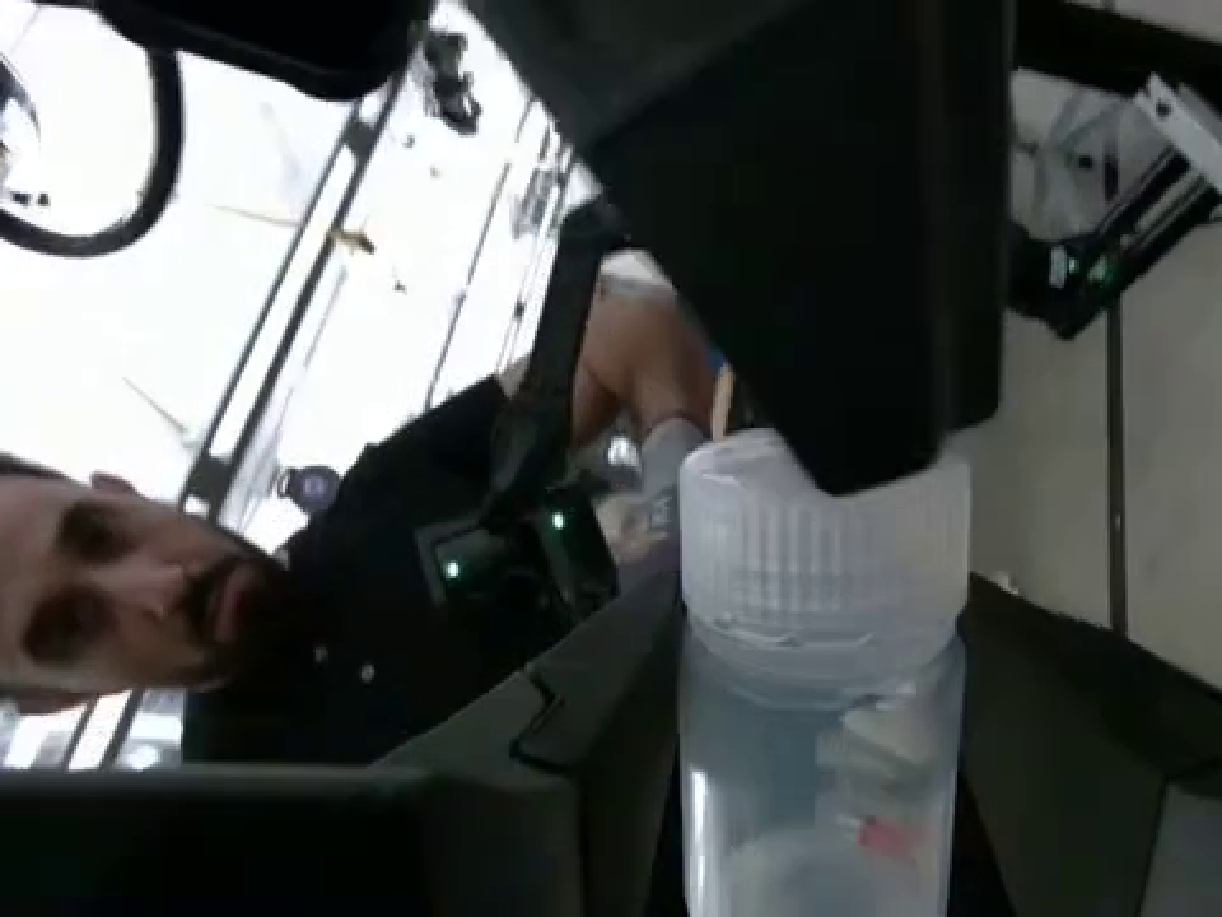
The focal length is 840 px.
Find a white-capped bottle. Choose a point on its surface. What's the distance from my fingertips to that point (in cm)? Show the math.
Where the fingertips would meet: pixel (813, 606), depth ≈ 10.9 cm
White-capped bottle: pixel (826, 576), depth ≈ 7.8 cm
Ahead = object depth − fingertip depth = 7.8 − 10.9 = -3.1 cm
Right of the fingertips ≈ -0.2 cm
Down from the fingertips ≈ -0.8 cm
Total distance = √(ahead² + right² + down²) = √((-3.1)² + (-0.2)² + (-0.8)²) = 3.2 cm
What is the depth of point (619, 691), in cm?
7.3
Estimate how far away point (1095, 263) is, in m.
0.721
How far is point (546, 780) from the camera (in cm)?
5.8
